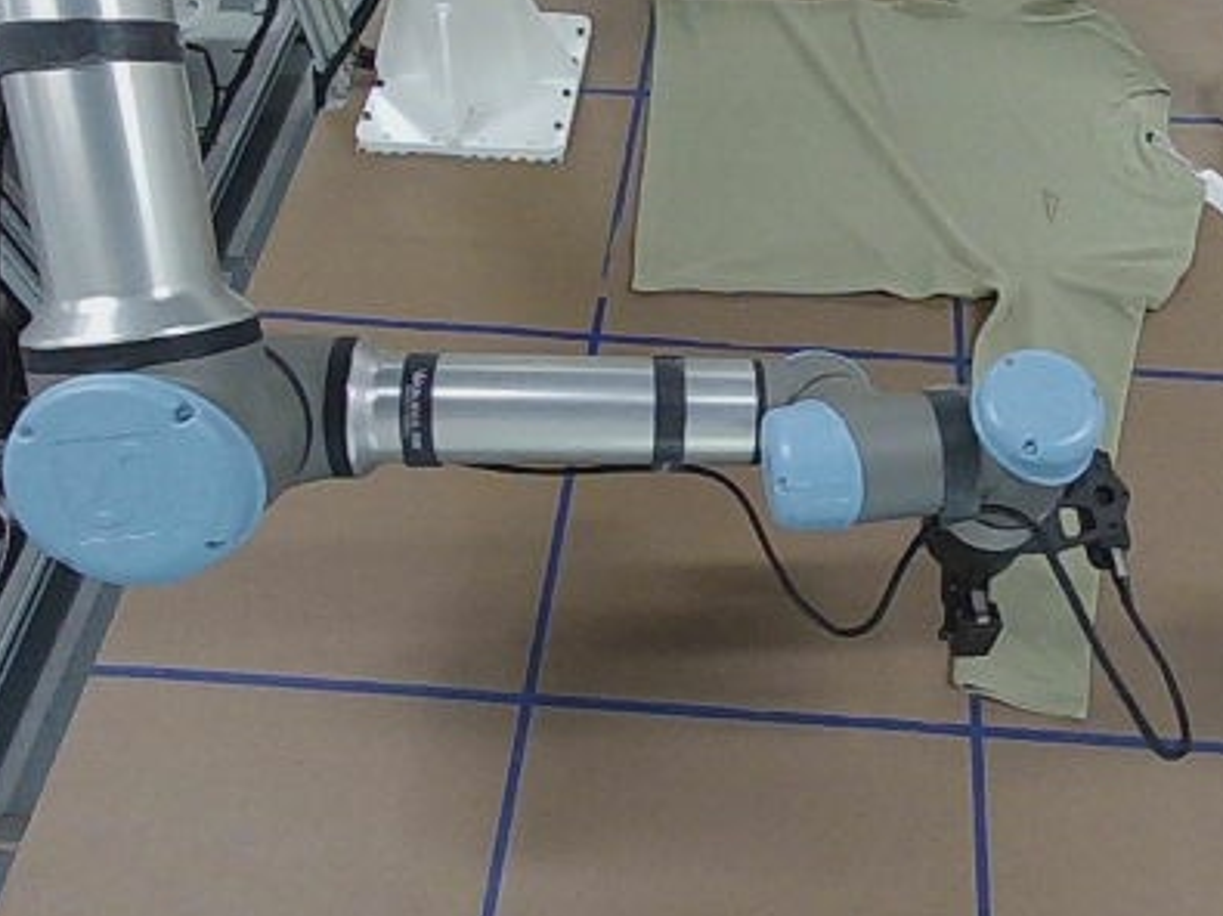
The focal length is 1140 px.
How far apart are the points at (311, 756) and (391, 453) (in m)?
0.398
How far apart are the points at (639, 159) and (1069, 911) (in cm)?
93.7
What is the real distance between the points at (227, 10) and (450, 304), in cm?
186.6
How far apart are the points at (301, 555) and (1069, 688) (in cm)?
72.9
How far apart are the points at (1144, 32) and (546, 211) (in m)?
0.848
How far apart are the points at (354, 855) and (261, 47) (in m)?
2.156
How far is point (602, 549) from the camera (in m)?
1.109
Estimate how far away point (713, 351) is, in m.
1.240
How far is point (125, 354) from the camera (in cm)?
56.4
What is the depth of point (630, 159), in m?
1.407
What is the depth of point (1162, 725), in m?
1.017
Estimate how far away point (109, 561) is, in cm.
58.2
